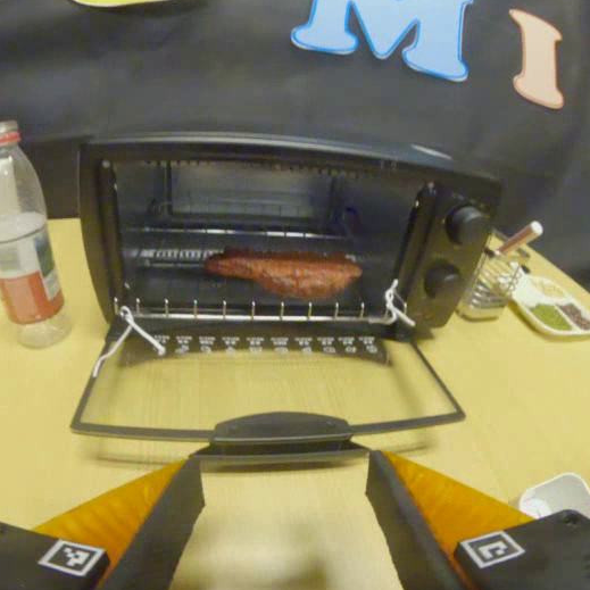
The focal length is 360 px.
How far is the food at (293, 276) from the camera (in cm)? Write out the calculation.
Physical span: about 12.7 cm
Opposite edges: (221, 276), (359, 276)
Span in the image = 359 - 221 = 138 px
Distance from the camera = focal length * physical span / span in the image = 360 * 12.7 / 138 = 33.1 cm
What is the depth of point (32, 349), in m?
0.315
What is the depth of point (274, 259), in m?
0.323
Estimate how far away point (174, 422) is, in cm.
26.3
